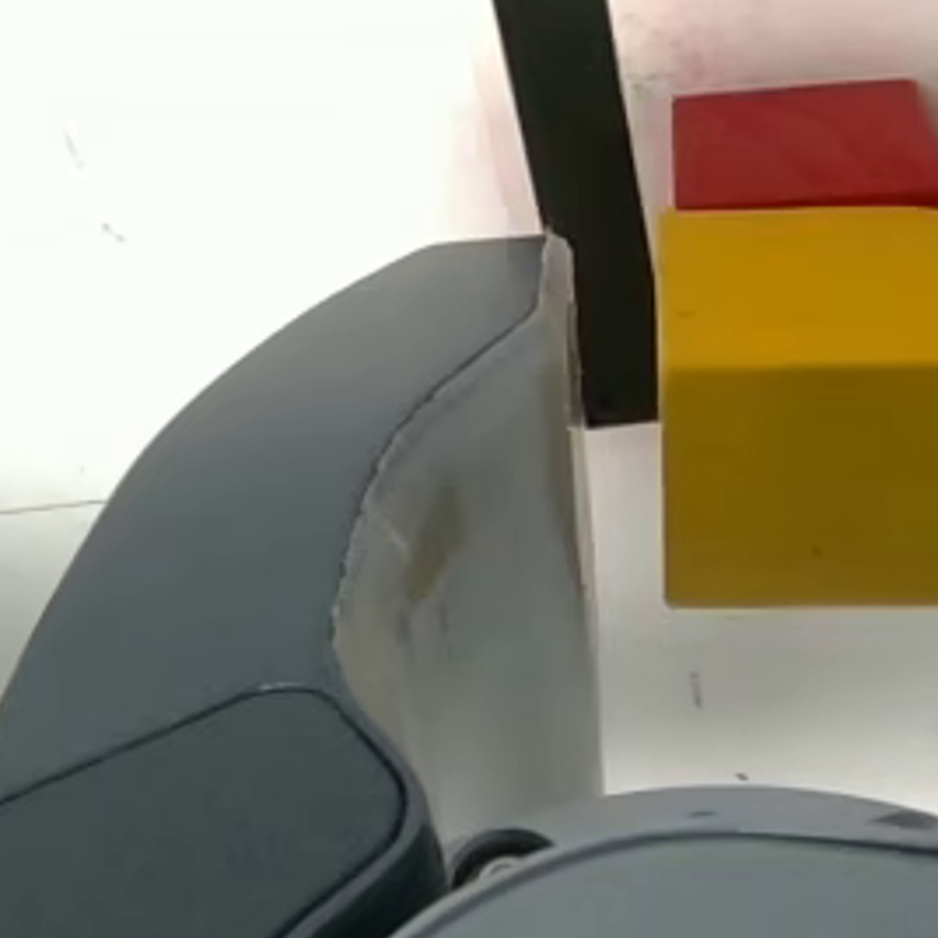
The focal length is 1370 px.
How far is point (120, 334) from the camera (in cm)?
25.9
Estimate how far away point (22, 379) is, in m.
0.266
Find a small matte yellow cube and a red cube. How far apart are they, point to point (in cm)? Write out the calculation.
Small matte yellow cube: pixel (831, 376), depth ≈ 16.1 cm
Red cube: pixel (831, 145), depth ≈ 20.6 cm
Difference across the image ≈ 3.6 cm
Depth difference = 20.6 - 16.1 = 4.5 cm
Straight-line distance = √(difference across the image² + depth difference²) = √(3.6² + 4.5²) = 5.8 cm
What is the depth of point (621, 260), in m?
0.245
